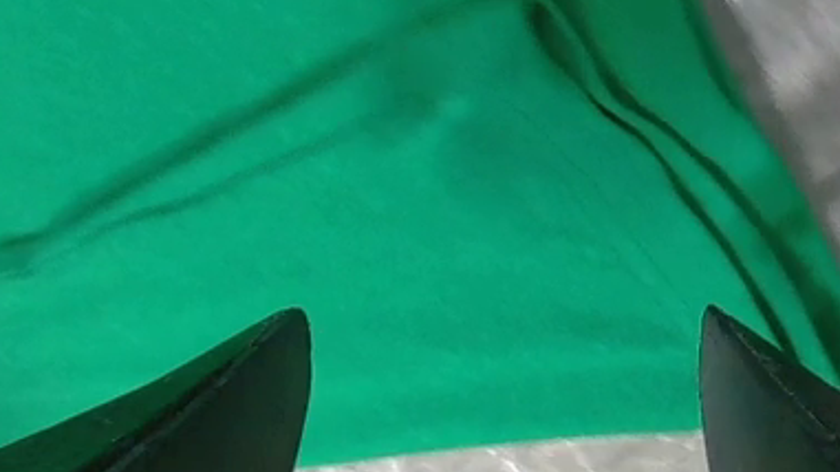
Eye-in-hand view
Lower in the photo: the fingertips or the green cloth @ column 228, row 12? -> the fingertips
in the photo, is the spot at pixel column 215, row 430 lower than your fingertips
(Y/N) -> Y
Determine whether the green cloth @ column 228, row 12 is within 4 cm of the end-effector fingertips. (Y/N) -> N
